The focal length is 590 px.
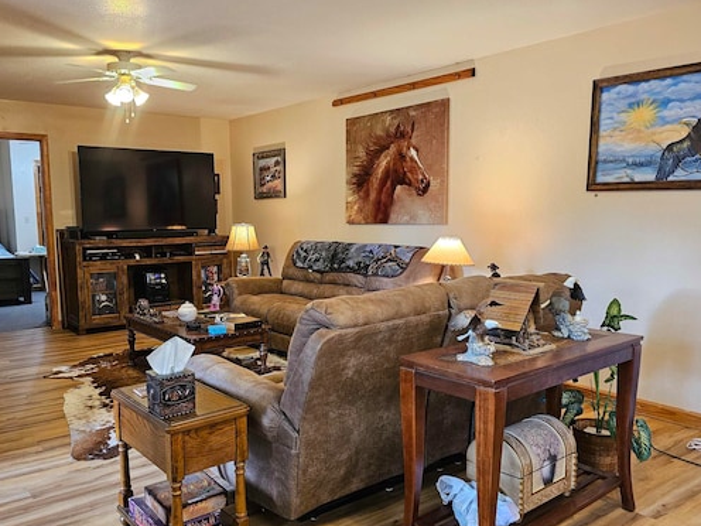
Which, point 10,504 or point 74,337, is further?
point 74,337

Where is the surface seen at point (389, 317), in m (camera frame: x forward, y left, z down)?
(2.24, -0.14, 0.21)

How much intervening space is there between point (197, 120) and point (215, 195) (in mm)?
981

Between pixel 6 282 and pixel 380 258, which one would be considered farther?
pixel 6 282

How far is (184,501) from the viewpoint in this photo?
2.08 metres

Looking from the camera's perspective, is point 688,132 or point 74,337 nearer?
point 688,132

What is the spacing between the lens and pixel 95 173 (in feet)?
20.7

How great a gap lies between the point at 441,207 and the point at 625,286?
1637 millimetres

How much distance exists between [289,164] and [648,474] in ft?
15.8

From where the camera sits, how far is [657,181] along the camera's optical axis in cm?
367

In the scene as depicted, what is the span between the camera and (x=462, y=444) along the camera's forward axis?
112 inches

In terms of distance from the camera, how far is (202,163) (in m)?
7.10

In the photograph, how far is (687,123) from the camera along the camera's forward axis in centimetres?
355

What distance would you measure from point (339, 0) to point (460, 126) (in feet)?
5.95

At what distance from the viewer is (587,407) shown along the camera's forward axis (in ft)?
12.7

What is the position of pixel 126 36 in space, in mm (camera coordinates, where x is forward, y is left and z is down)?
(3847, 1464, -1478)

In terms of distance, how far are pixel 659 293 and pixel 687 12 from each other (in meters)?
1.62

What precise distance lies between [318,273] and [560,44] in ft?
9.01

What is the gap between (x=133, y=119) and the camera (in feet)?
22.3

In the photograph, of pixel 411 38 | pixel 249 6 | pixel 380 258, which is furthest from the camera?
pixel 380 258

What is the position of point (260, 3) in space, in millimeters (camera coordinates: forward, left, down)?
(3331, 503, -1440)

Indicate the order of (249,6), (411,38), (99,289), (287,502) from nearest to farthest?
1. (287,502)
2. (249,6)
3. (411,38)
4. (99,289)

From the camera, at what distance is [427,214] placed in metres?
5.14
